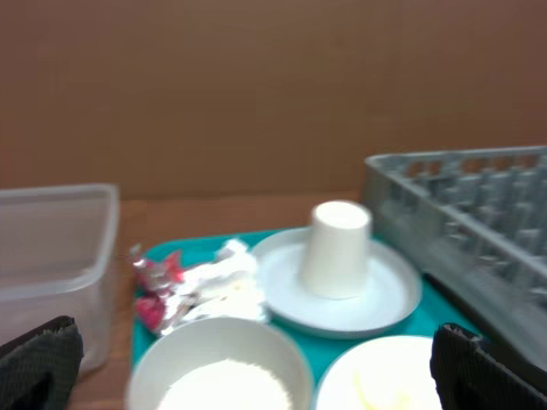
In the camera on the hand, the small pale ceramic bowl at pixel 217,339 is how much up or down from the gripper center line? Measure in cm. Answer in a sentence.

You need 15.6 centimetres down.

I need to line up with the teal tray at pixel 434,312. How far sideways? Measure in cm. Tell me briefly.

18.0 centimetres to the right, more or less.

how much further forward from the jaw tips to the small pale ceramic bowl
Measure in cm. Tell me briefly.

Roughly 15.0 centimetres.

On which side, left or right, of the fingers is the small pale ceramic bowl? Answer in a sentence.

I'm going with left.

Need to know: does aligning with the white plate at pixel 353,318 require a leftward move of the jaws?

no

